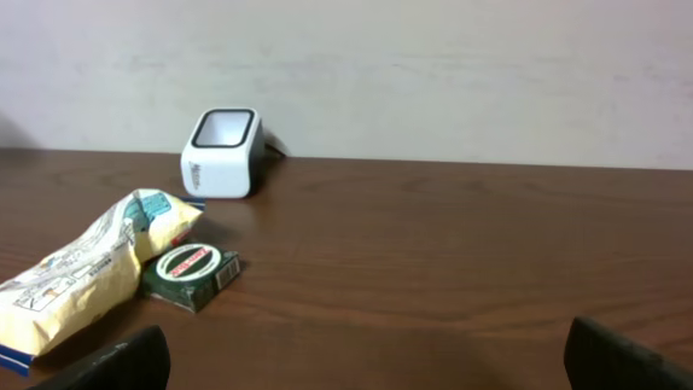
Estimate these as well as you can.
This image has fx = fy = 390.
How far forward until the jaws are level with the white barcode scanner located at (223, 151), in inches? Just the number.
16
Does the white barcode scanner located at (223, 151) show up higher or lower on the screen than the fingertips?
higher
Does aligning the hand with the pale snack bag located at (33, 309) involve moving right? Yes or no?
no
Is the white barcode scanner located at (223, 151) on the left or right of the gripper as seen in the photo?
left
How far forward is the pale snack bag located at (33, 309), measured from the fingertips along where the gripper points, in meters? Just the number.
0.15
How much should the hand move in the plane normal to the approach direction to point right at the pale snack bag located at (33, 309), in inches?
left 9 and down 4
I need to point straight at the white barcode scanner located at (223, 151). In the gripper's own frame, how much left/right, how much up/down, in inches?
left 7 and down 2
